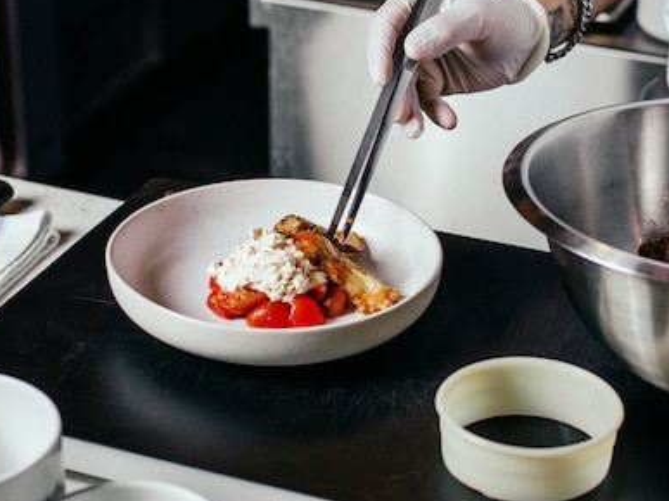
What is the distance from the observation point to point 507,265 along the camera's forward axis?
125 centimetres

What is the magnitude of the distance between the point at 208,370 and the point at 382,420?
15cm

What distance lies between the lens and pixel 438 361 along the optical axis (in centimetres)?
109

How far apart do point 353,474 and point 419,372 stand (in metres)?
0.15

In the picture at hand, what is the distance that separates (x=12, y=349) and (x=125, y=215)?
248 mm

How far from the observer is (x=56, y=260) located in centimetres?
125

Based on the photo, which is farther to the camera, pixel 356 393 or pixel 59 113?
pixel 59 113

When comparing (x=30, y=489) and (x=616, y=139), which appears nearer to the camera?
(x=30, y=489)

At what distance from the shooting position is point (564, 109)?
7.08 ft

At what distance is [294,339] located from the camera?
1.01 meters

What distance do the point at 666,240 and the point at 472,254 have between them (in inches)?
7.8

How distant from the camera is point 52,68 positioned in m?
3.24

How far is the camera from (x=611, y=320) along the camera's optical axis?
0.98 metres

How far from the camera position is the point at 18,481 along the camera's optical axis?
724 mm

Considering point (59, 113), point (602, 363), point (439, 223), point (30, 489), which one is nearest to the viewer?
point (30, 489)

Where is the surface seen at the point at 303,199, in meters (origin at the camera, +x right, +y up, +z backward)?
(-0.03, 0.05, -1.29)

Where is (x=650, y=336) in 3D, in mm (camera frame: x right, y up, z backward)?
(221, -60, -959)

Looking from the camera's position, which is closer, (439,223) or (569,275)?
(569,275)

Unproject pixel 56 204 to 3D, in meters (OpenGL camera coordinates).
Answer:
(-0.28, 0.05, -1.42)

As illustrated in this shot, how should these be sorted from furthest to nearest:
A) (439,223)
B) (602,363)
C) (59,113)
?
(59,113)
(439,223)
(602,363)

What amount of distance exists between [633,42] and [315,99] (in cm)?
55

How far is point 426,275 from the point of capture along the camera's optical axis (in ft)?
3.82

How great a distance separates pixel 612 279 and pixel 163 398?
344mm
